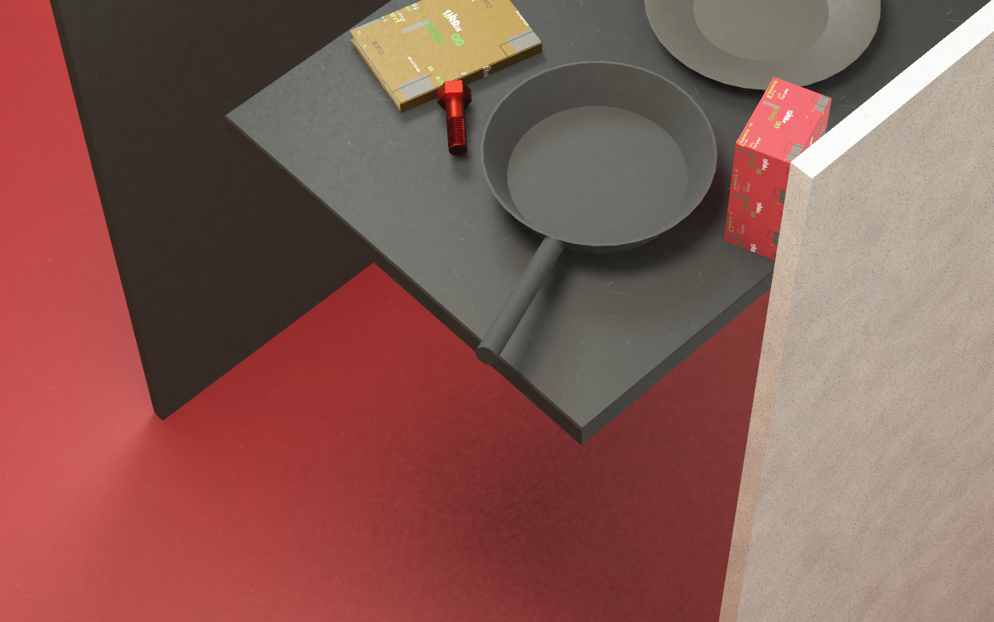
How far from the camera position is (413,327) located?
3.330 m

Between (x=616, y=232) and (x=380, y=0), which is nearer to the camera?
(x=616, y=232)

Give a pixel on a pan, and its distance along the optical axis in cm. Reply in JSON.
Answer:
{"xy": [592, 167], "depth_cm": 231.5}

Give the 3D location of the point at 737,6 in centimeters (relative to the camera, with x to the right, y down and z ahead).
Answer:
(26.1, -33.0, 244.0)

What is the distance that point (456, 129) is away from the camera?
2319 millimetres

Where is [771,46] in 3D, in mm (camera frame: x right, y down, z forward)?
(294, -283, 2407)

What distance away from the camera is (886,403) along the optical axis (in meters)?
2.015

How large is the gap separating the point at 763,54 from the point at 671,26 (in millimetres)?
103

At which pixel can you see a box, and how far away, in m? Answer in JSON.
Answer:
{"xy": [769, 162], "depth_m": 2.136}

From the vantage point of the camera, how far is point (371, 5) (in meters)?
2.967

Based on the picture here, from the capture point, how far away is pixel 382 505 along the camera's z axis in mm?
3158

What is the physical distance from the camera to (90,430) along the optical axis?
10.610ft

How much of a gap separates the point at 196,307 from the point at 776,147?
1.207 metres

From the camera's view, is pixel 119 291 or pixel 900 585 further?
pixel 119 291

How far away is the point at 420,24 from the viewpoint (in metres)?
2.414

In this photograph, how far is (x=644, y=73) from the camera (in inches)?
91.98

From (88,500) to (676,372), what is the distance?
0.863m

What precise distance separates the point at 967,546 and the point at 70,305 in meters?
1.430

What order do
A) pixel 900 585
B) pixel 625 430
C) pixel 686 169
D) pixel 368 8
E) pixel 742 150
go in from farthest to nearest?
pixel 625 430 → pixel 368 8 → pixel 900 585 → pixel 686 169 → pixel 742 150
